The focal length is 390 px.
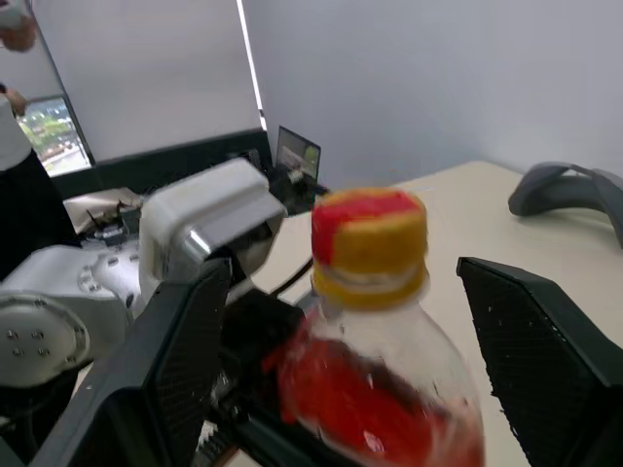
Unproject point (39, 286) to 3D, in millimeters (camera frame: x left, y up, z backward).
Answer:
(146, -29, -213)

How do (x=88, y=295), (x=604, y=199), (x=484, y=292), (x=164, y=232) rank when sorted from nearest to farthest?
(x=484, y=292) < (x=164, y=232) < (x=88, y=295) < (x=604, y=199)

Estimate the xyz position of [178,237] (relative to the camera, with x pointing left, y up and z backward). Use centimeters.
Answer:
(4.1, -0.1, -12.6)

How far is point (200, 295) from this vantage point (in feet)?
0.265

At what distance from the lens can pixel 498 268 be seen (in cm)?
8.7

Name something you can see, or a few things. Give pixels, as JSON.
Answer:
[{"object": "yellow-and-red cap", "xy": [371, 238]}]

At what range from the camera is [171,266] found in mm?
135

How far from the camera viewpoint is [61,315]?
0.215 metres

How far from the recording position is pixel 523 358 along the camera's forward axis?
2.97 inches

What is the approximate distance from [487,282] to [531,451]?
3.4cm

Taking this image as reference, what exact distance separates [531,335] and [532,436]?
1.9cm

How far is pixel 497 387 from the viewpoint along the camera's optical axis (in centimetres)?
8.6

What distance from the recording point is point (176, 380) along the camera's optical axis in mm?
66

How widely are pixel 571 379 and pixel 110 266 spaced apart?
226 mm

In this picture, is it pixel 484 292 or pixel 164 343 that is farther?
pixel 484 292

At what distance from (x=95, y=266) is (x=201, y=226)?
135 millimetres

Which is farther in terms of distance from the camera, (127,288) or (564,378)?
(127,288)

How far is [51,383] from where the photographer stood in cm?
24.7
